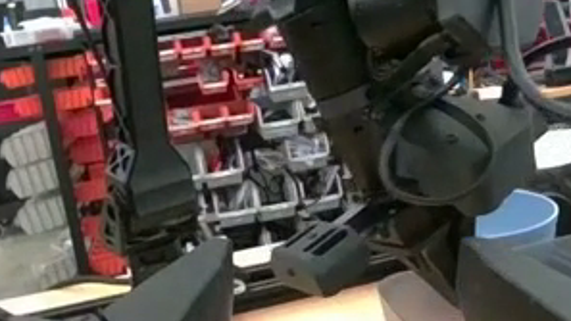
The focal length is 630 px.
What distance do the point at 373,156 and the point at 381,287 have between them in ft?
0.456

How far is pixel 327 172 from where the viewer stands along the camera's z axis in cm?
229.4

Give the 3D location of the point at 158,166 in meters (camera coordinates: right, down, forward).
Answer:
(-0.117, 0.005, 0.572)

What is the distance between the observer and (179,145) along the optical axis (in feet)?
7.419

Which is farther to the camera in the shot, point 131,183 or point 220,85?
point 220,85

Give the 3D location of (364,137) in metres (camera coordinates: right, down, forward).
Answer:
(0.042, -0.012, 0.331)

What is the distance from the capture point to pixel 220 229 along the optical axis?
2.264 metres

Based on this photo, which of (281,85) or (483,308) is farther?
(281,85)

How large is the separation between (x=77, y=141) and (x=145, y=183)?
212.5 centimetres

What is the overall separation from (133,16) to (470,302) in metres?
0.480

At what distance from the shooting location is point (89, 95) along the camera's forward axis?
2.470 meters

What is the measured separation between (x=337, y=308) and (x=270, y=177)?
1.726 metres

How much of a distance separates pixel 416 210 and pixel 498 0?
122 mm

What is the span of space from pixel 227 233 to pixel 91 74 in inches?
33.23

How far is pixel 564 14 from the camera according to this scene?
4.283 meters

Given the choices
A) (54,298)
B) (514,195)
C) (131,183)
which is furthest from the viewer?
(54,298)

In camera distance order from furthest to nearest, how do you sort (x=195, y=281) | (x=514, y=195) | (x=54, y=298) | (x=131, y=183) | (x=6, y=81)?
(x=6, y=81), (x=54, y=298), (x=514, y=195), (x=131, y=183), (x=195, y=281)

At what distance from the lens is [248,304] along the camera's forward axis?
24.22 inches

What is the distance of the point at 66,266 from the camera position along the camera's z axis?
272.0 centimetres

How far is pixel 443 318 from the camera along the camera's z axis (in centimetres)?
39.1

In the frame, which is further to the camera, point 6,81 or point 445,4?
point 6,81

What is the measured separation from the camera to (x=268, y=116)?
7.351ft

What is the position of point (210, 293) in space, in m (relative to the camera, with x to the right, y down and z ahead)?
(-0.010, 0.018, 0.085)
